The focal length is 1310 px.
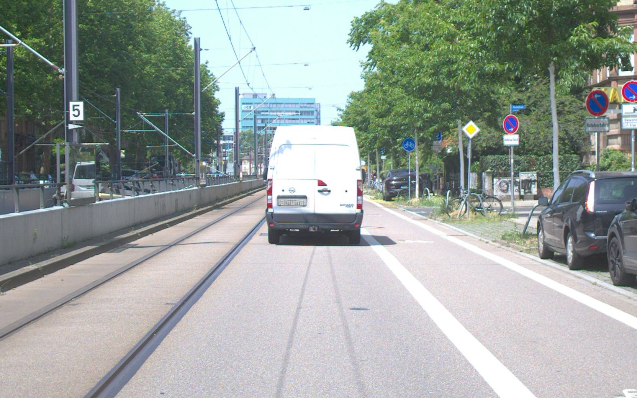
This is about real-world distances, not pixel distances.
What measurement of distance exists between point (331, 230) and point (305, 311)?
12.0 meters

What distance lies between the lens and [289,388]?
9462 millimetres

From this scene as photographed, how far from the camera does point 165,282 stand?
59.5ft

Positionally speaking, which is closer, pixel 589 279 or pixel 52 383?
pixel 52 383

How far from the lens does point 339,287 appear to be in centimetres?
1753

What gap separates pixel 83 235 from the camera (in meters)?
24.7

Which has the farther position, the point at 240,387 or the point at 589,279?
the point at 589,279

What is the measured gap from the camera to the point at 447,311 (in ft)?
48.3

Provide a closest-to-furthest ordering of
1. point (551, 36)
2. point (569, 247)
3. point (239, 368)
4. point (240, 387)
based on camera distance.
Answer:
point (240, 387), point (239, 368), point (569, 247), point (551, 36)

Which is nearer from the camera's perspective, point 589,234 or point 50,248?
point 589,234

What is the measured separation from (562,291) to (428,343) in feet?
18.6

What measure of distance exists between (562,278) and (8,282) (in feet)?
26.4

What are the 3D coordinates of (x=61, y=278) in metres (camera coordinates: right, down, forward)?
(-3.77, 1.16, 19.22)

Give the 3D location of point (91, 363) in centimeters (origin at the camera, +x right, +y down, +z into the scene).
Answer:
(-182, 131, 1054)

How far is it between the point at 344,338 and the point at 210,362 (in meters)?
2.10

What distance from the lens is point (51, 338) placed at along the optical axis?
12168mm

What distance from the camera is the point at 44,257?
830 inches

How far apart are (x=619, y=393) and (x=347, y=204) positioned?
57.0ft

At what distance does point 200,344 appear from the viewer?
38.3 ft

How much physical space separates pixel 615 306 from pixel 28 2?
53.9m

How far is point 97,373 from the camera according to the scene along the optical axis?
33.0 ft

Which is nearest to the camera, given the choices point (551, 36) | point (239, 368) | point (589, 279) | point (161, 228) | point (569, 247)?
point (239, 368)

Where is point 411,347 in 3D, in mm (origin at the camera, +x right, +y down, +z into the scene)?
(823, 1307, 11646)
